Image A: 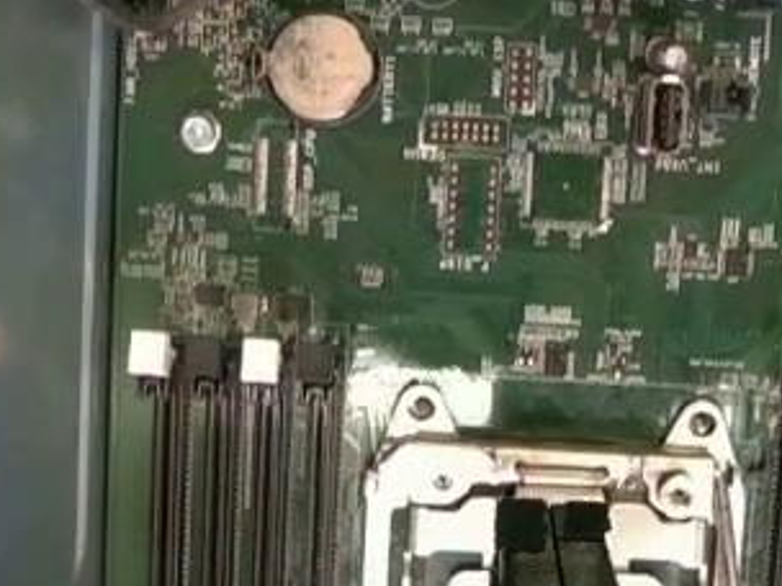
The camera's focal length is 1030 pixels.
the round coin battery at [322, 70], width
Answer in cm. Close to 2.1 cm.
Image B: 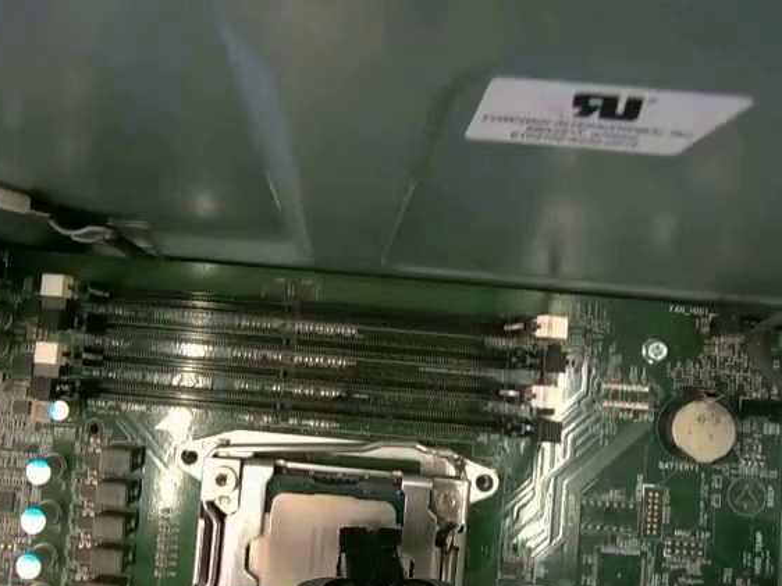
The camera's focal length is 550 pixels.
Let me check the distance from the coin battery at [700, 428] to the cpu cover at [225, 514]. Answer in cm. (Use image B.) That's roughly 15.1 cm.
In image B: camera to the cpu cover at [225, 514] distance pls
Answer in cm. The cpu cover at [225, 514] sits about 17.2 cm away.
